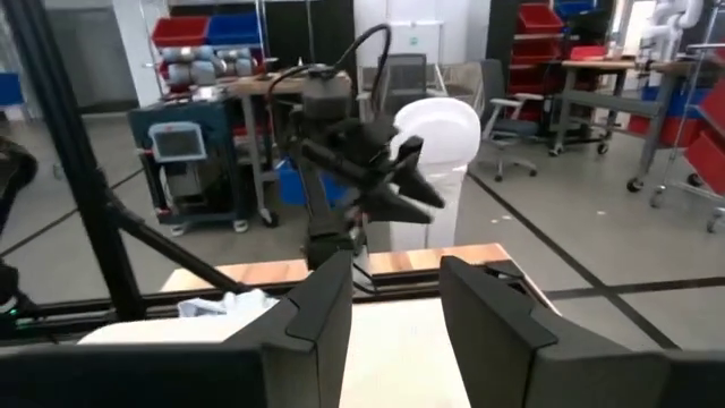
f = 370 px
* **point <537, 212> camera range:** 2.789 m
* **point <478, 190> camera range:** 3.255 m
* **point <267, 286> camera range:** 0.735 m
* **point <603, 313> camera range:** 1.753 m
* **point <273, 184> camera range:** 3.052 m
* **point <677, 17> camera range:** 2.556 m
